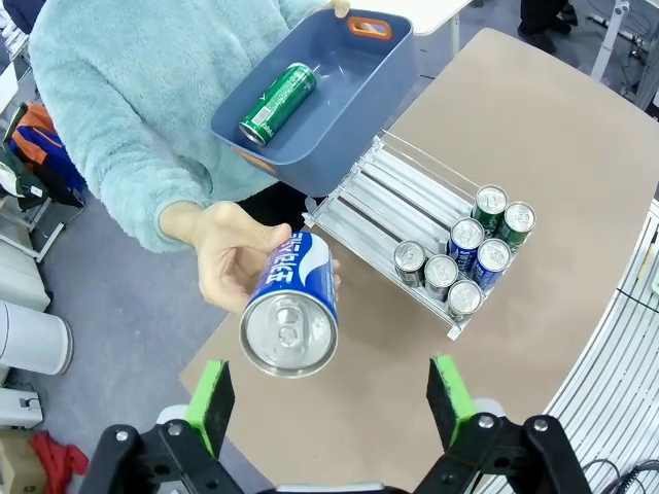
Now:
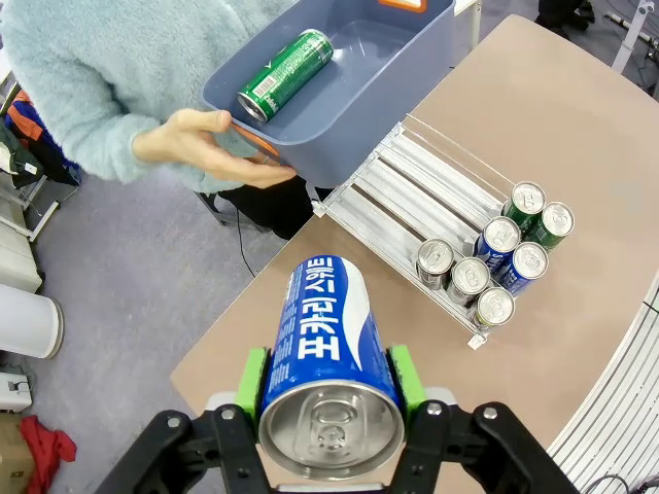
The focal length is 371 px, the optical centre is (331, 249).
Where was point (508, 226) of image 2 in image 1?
[473, 226]
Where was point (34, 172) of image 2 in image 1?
[40, 194]
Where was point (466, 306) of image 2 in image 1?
[443, 300]
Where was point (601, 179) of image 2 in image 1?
[570, 178]
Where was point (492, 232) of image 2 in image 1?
[458, 231]
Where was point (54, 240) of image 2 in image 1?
[60, 260]
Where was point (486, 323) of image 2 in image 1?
[459, 314]
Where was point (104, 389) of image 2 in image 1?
[114, 402]
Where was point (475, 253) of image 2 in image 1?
[447, 252]
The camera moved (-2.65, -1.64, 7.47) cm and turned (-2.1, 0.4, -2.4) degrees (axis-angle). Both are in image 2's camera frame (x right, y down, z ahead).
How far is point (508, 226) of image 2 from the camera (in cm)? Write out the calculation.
Match in image 1: (473, 226)
Lens distortion: too large to triangulate
Depth by eye ≈ 46.8 cm
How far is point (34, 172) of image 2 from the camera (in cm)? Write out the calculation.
Match in image 1: (40, 194)
Lens distortion: too large to triangulate
Depth by eye ≈ 165.1 cm
